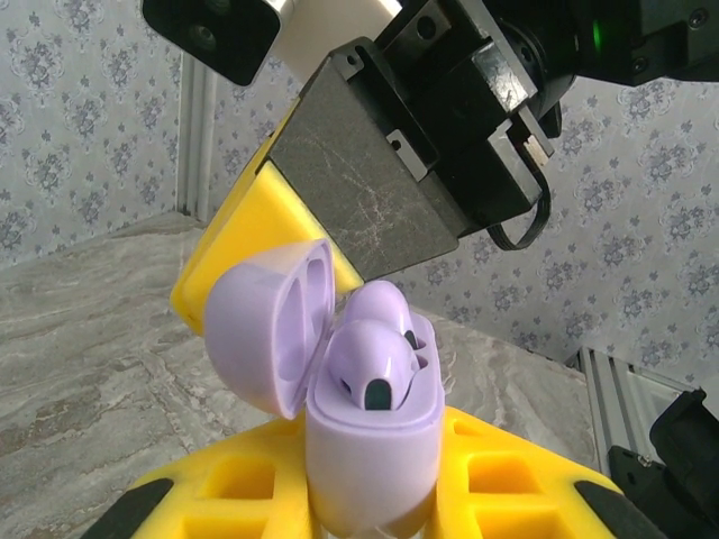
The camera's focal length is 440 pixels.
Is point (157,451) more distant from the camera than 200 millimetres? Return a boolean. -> true
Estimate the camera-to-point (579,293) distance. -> About 664 millimetres.
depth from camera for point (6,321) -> 456 millimetres.
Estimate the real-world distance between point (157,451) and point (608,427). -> About 500 millimetres apart.
